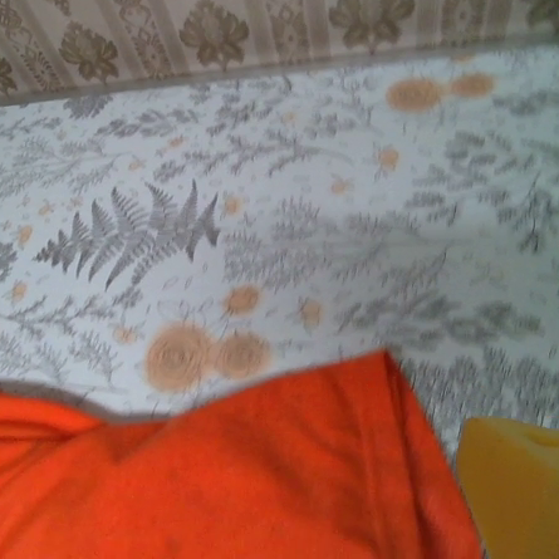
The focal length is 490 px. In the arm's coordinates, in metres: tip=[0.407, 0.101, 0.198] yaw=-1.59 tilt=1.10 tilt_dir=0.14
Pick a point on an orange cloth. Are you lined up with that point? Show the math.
Orange cloth: pixel (314, 464)
Where the gripper would land if lowered vertically: (320, 540)
Error right in the image: about 0.001 m
Error up in the image: about 0.033 m
Image right, in the arm's axes = (cos(yaw), sin(yaw)) = (cos(-1.59), sin(-1.59)) = (-0.019, -1.000)
Image up, in the arm's axes = (-sin(yaw), cos(yaw)) = (1.000, -0.019)
Move = error right * image right + error up * image up = 0.001 * (-0.019, -1.000) + 0.033 * (1.000, -0.019) = (0.033, -0.002) m
Goal = tip + move = (0.407, 0.101) + (0.033, -0.002) = (0.440, 0.099) m
Length of the move = sqrt(0.033^2 + (-0.002)^2) = 0.033 m
Lined up (within 0.02 m)? 0.033 >= 0.02, so no
